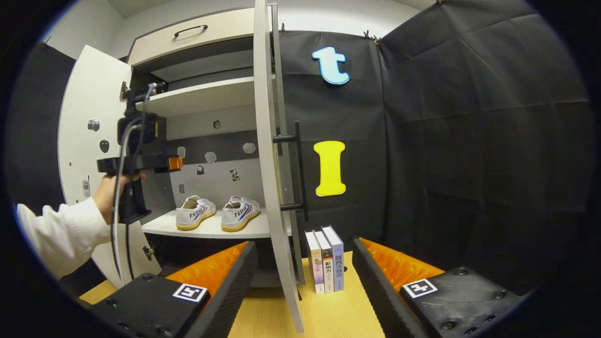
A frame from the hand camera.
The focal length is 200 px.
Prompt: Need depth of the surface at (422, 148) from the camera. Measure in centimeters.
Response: ~77.5 cm.

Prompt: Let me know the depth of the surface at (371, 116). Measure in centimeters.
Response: ~100.5 cm.

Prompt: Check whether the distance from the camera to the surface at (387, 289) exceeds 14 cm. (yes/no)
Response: No.

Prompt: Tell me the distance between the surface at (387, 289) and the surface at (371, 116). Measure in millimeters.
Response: ~1068 mm.

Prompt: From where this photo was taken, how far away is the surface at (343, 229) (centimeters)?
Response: ~104.7 cm.

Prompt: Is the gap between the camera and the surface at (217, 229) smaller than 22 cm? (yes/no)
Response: No.

